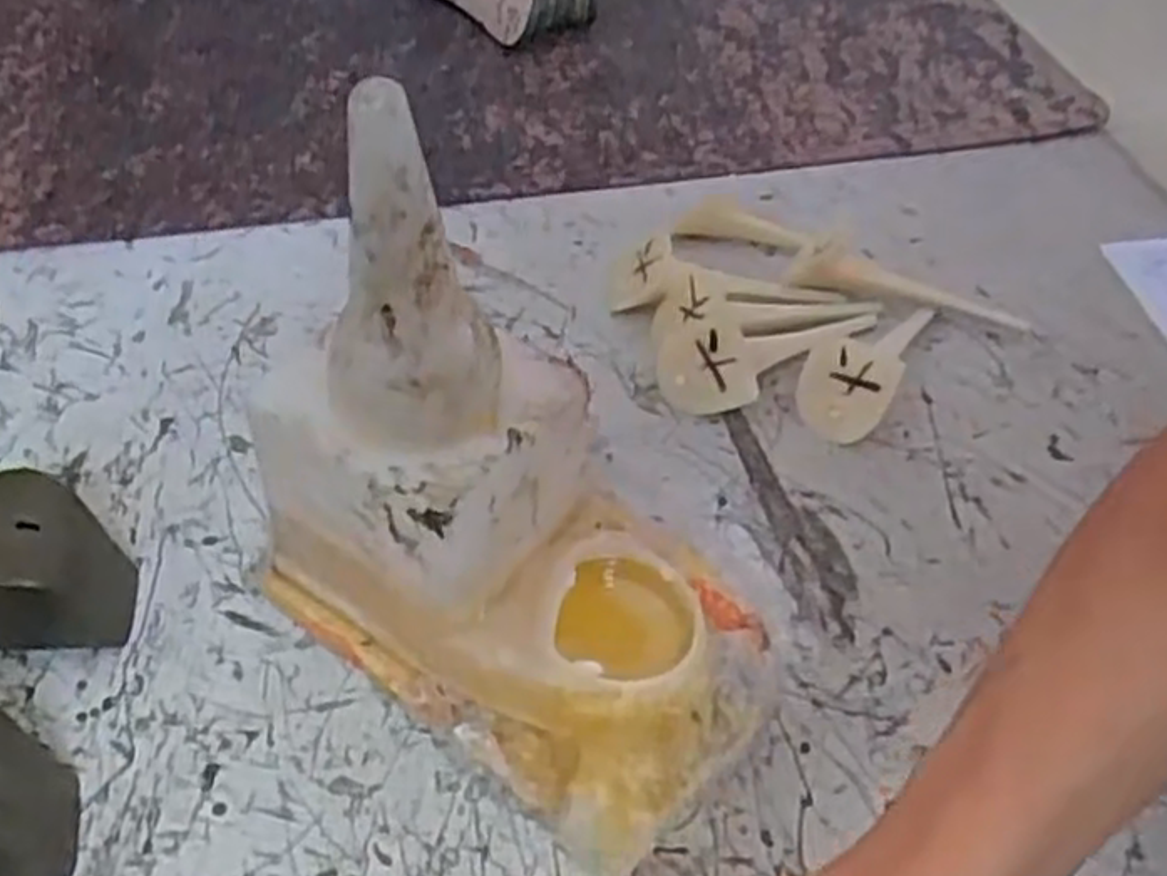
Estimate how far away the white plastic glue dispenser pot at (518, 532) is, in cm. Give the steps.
Edge pixels: (347, 102), (758, 723)
Actual size ≈ 29.3 cm
Apparent size = √((758 − 347)² + (723 − 102)²) = 745 px
Focal length ≈ 1130 px
Depth = focal length × actual size ÷ apparent size = 1130 × 29.3 ÷ 745 = 44.4 cm
